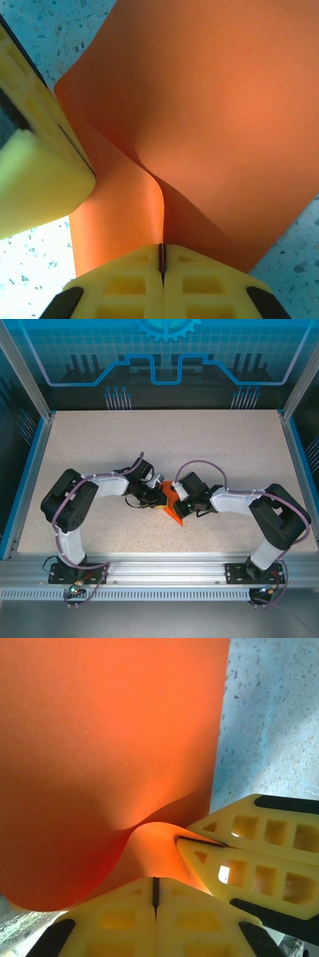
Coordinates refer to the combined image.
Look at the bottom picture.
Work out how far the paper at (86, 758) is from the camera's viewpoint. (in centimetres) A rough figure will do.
7 centimetres.
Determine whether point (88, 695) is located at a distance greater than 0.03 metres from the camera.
Yes.
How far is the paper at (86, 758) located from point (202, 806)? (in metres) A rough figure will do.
0.08 metres.
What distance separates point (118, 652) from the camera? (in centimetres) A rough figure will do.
7 centimetres.
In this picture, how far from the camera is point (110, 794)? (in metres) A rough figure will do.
0.09 metres.
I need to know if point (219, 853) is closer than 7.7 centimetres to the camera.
No.
